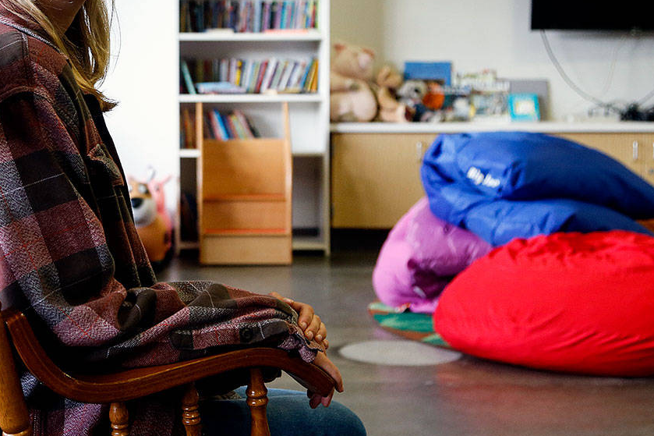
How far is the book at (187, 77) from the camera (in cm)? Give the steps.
Endpoints: (182, 60), (192, 94)
Actual size: about 20.9 cm
Size in the image = sqrt((192 - 182)^2 + (94 - 60)^2) = 35 px
Focal length: about 860 px
Distance = focal length * actual size / size in the image = 860 * 20.9 / 35 = 513.5 cm
